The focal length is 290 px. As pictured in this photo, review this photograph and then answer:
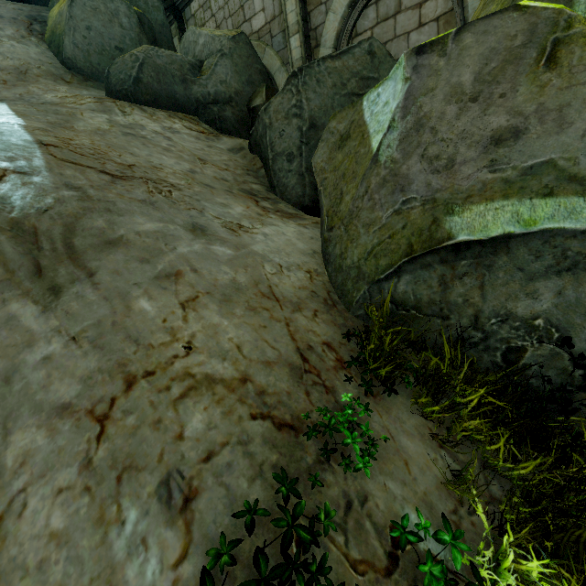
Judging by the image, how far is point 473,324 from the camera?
2.56 meters

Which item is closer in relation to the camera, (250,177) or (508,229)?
(508,229)

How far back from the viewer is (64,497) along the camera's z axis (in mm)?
1529

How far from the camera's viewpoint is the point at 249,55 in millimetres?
8359

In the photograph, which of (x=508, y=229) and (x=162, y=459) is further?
(x=508, y=229)

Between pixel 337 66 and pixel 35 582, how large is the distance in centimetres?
653

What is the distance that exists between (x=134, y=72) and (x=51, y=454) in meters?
7.55

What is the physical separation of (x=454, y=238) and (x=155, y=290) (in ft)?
8.11

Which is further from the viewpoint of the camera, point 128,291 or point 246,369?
point 128,291

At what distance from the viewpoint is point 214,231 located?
3.27 m

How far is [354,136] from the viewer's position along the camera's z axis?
3.40 metres

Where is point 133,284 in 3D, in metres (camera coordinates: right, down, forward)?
(-1.32, -0.07, 2.42)

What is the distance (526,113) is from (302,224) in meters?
2.58

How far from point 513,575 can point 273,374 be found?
1621 mm

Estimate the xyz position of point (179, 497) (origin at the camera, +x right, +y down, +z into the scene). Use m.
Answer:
(-0.60, 1.08, 1.55)

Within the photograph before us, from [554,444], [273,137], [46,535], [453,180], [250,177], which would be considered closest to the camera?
[46,535]

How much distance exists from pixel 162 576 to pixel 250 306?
68.1 inches

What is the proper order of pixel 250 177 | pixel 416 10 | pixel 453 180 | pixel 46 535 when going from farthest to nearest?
pixel 416 10, pixel 250 177, pixel 453 180, pixel 46 535

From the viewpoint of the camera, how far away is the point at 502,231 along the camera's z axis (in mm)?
2168

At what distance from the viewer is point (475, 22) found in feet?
7.95

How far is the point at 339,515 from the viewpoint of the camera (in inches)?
63.9

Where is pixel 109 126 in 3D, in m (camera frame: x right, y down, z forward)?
(-3.17, -2.87, 5.06)

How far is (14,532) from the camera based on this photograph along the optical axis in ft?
4.73
